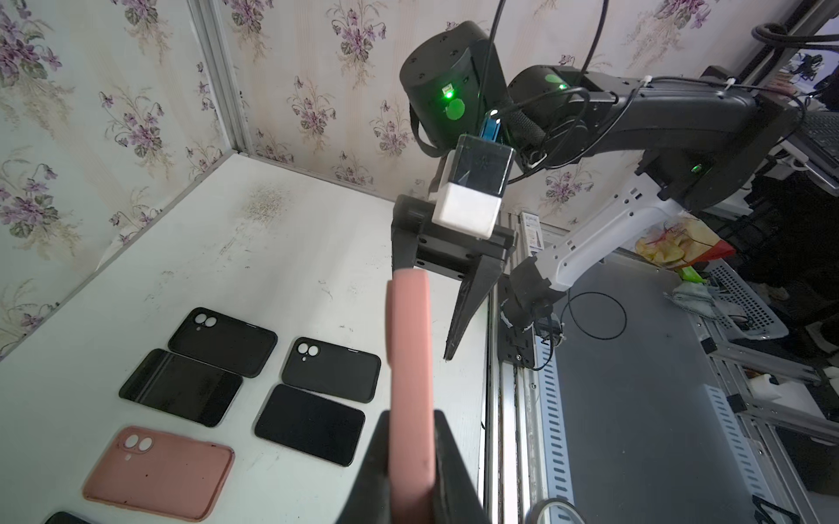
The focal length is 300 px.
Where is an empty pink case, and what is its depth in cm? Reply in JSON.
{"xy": [158, 472], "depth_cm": 37.6}
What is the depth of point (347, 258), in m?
0.64
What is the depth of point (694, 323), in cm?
71.5
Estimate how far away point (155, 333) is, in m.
0.47
